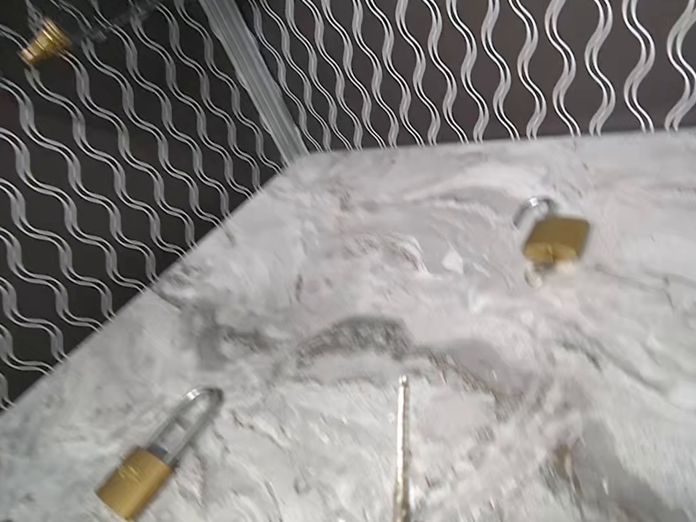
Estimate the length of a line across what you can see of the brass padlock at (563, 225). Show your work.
Real size ~ 5.2 cm
Endpoints: (527, 238), (584, 219)
Apparent size = sqrt((584 - 527)**2 + (238 - 219)**2) = 60 px
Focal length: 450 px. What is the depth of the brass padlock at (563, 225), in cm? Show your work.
Distance = focal length * real size / apparent size = 450 * 5.2 / 60 = 39.0 cm
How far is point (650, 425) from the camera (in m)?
0.26
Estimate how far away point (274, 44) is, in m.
0.77
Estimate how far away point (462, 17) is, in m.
0.56
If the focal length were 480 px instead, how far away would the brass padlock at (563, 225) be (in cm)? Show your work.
Distance = focal length * real size / apparent size = 480 * 5.2 / 60 = 41.6 cm
